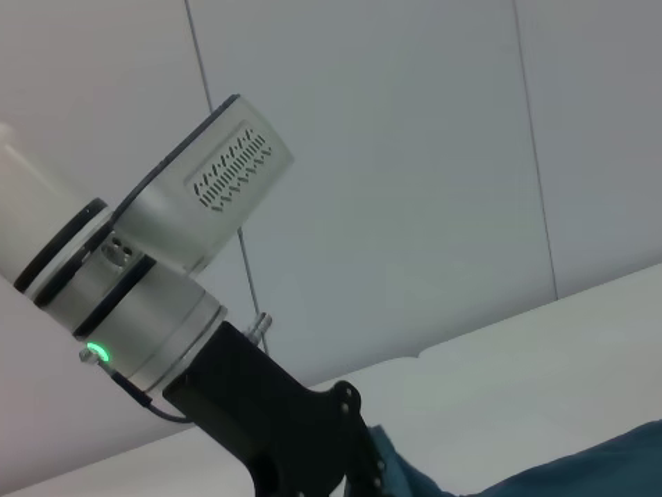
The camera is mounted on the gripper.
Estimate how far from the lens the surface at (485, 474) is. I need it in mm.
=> 651 millimetres from the camera.
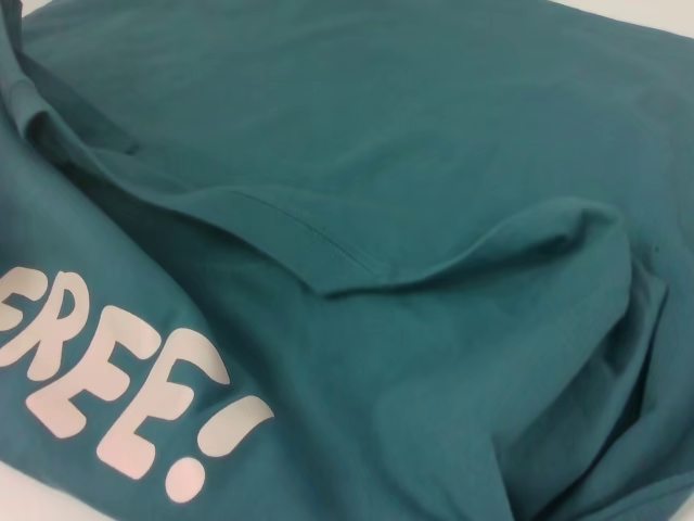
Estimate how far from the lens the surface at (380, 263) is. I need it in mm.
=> 314 millimetres from the camera.
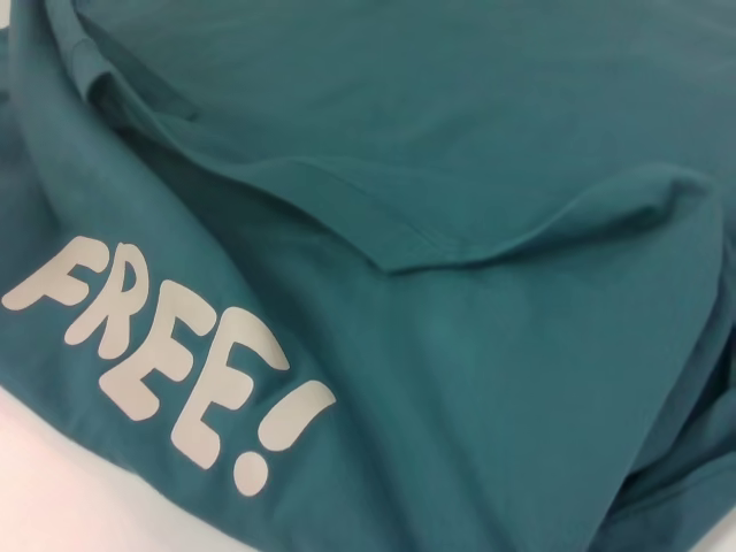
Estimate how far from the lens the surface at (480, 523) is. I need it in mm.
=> 230 millimetres from the camera.
